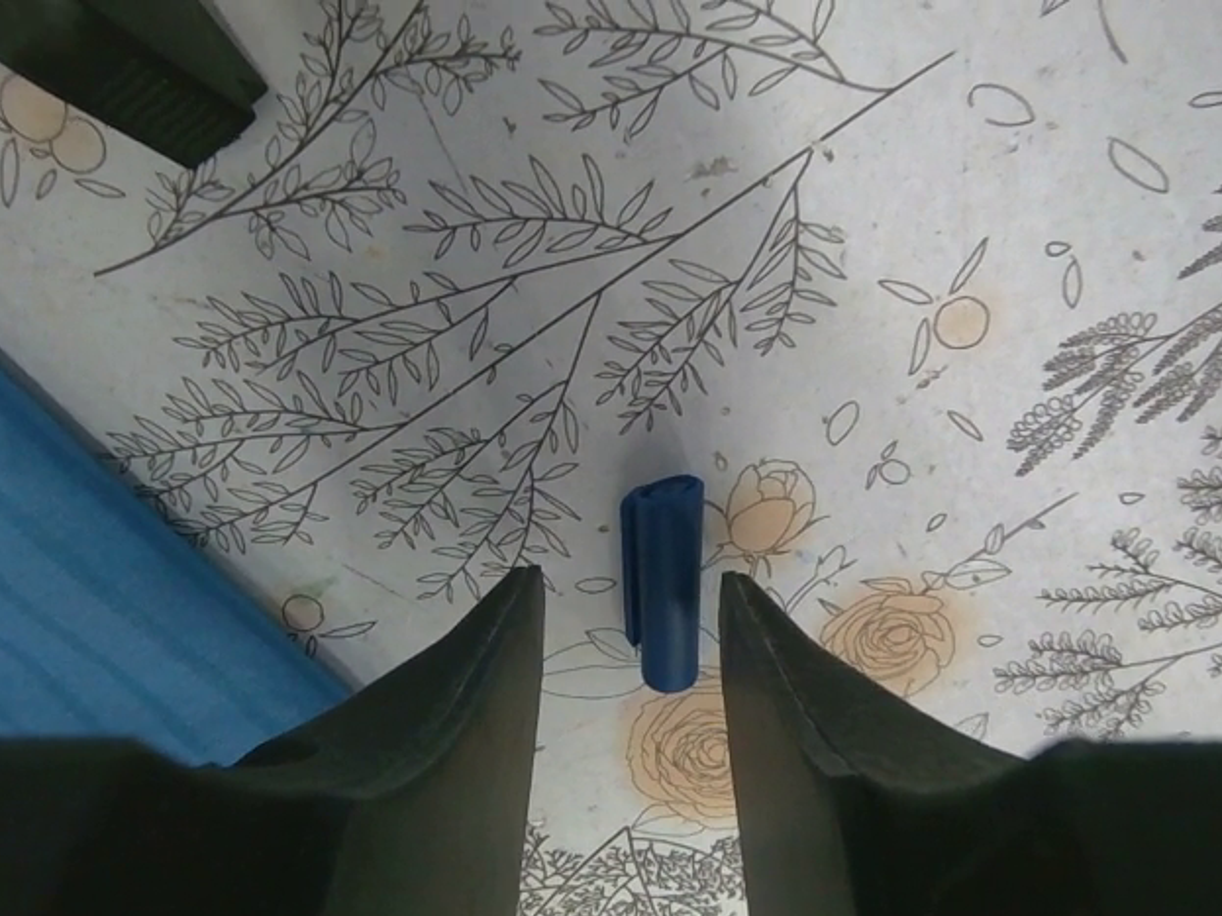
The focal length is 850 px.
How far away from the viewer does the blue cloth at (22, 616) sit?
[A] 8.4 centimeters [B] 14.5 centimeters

B

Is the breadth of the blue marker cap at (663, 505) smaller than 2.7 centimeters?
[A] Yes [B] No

A

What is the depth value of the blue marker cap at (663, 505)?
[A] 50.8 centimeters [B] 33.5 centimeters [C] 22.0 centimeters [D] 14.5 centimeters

D

